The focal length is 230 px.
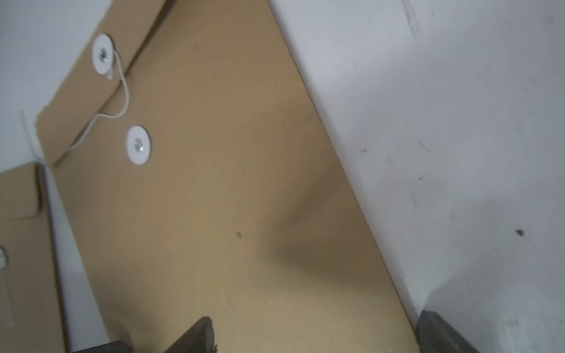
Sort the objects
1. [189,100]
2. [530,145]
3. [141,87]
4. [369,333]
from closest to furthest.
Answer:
[530,145], [369,333], [189,100], [141,87]

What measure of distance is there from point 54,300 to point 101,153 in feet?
0.543

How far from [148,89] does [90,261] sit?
0.499 feet

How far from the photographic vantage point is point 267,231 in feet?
0.384

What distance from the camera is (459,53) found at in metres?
0.080

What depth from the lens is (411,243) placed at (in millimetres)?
84

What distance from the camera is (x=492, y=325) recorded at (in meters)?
0.071

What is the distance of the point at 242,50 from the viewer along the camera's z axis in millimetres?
124

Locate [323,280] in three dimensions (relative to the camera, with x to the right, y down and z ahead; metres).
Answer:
(0.019, 0.046, 0.101)

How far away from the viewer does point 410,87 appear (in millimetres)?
87

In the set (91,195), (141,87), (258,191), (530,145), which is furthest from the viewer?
(91,195)

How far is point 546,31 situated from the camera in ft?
0.226

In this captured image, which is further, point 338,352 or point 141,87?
point 141,87

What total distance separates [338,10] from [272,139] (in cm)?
5.9

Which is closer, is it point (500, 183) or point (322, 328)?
point (500, 183)

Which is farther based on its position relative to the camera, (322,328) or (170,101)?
(170,101)

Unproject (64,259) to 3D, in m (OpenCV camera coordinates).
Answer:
(-0.205, 0.075, 0.228)

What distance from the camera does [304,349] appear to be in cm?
10.6

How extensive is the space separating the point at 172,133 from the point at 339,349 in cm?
14.8

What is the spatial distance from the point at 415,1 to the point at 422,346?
0.126 meters

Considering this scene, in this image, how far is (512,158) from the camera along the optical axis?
7.2 cm

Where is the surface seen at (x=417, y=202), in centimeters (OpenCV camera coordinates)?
(5.3, 1.0, 8.5)

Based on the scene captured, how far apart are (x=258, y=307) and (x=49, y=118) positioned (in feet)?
0.819
